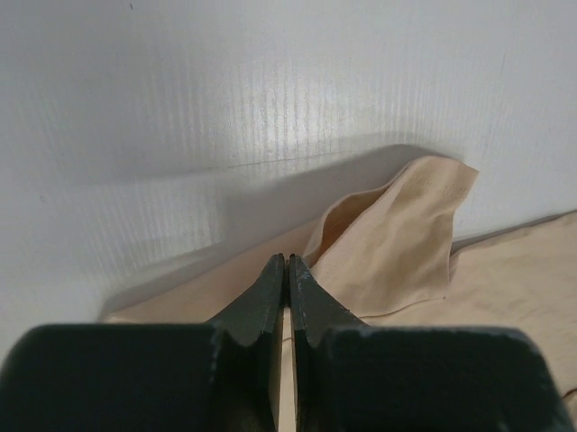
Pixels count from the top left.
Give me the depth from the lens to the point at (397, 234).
Roughly 21.8 centimetres.
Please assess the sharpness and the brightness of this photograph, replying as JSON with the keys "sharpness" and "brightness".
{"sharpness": "somewhat soft", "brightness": "moderate to dim"}
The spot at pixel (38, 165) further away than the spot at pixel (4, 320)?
No.
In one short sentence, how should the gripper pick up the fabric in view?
It should pinch a raised fold gently and lift slowly.
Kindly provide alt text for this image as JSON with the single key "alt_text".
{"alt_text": "Dark gripper fingers above a folded piece of beige fabric on a pale grey surface."}
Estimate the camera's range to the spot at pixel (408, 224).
Roughly 21.7 centimetres.
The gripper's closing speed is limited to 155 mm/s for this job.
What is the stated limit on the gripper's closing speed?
155 mm/s
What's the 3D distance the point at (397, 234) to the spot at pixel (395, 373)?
Roughly 19.5 centimetres.
